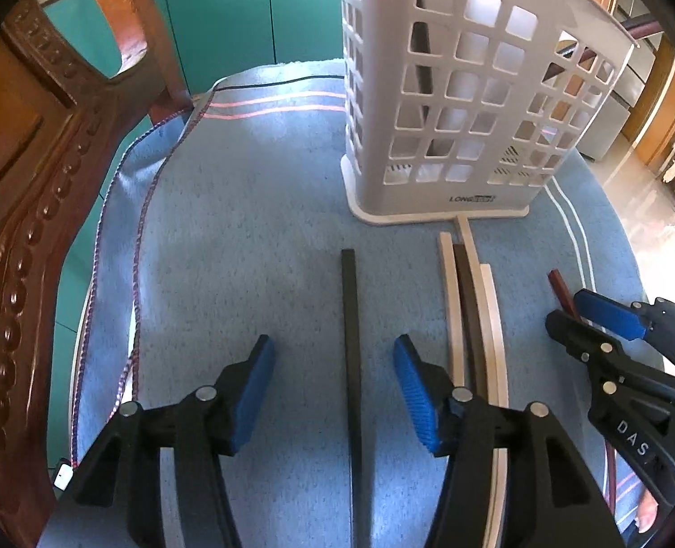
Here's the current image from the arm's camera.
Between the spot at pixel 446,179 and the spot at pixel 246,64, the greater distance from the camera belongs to the spot at pixel 246,64.
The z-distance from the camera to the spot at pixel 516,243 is 151 mm.
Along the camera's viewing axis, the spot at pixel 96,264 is 120 mm out.
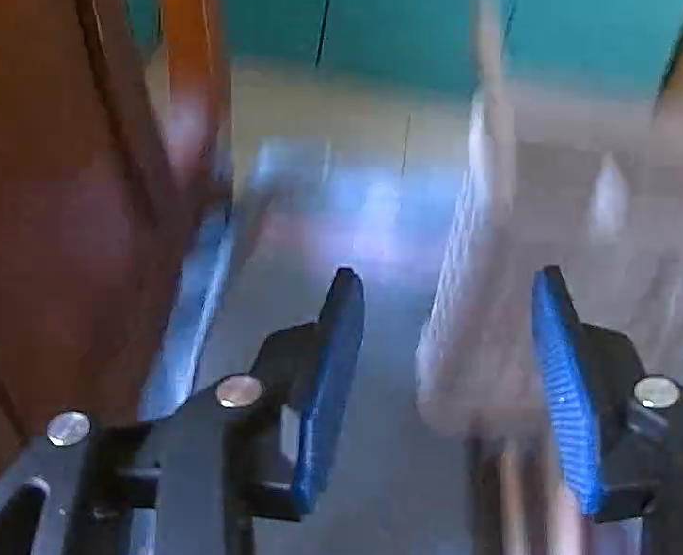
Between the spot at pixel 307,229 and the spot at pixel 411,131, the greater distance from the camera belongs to the spot at pixel 411,131.
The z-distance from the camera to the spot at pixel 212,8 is 291 mm.
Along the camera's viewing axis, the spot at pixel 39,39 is 151 mm out.
